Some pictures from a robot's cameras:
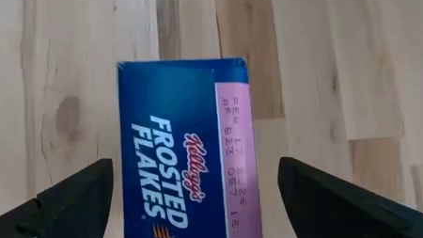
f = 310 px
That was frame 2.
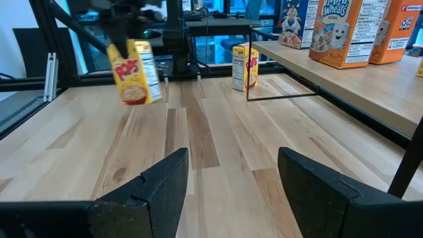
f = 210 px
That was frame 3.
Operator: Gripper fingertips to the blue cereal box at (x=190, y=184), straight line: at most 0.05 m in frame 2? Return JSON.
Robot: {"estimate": true}
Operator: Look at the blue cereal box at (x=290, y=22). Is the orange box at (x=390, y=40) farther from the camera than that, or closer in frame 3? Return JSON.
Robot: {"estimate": "closer"}
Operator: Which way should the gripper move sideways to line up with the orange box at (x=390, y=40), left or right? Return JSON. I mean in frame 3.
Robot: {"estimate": "right"}
